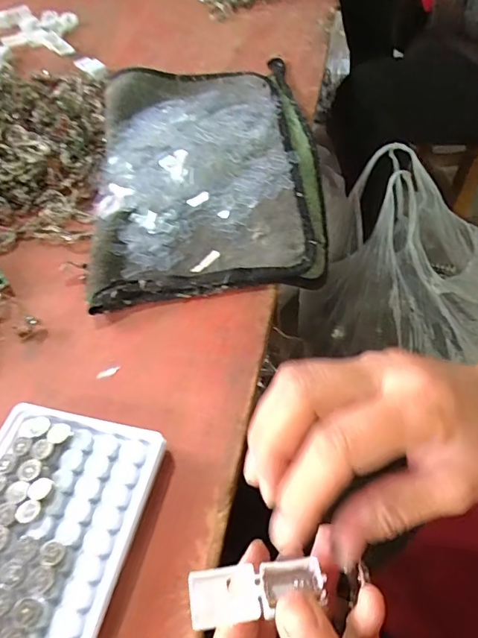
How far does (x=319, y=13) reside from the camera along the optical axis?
60.4 centimetres

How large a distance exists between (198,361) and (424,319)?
541 millimetres

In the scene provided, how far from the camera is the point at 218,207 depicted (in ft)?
1.219

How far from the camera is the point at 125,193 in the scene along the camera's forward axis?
380mm

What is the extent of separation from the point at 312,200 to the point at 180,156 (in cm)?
11.9

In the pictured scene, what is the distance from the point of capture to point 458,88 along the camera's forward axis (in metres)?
0.725

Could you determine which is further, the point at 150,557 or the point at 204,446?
the point at 204,446

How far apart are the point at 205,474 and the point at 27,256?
23.6 cm

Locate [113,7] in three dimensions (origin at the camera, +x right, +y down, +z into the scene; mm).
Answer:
(-174, -431, 638)

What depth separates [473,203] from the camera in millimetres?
1049

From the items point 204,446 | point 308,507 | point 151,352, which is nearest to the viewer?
point 308,507

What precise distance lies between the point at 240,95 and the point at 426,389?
0.392 m

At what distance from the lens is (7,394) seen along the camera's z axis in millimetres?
295

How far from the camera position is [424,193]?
2.271 ft

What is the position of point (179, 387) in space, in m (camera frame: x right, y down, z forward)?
(-0.038, 0.043, 0.290)

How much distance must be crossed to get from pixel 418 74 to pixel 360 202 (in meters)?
0.226

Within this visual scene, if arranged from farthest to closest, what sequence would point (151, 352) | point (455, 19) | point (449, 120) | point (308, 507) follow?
point (449, 120) → point (455, 19) → point (151, 352) → point (308, 507)

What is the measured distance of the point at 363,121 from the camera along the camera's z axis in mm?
799

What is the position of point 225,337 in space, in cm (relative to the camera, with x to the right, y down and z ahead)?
(-0.9, 1.2, 31.0)

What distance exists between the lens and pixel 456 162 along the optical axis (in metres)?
1.132

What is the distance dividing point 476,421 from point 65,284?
0.288 meters

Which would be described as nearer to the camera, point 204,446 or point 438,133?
point 204,446
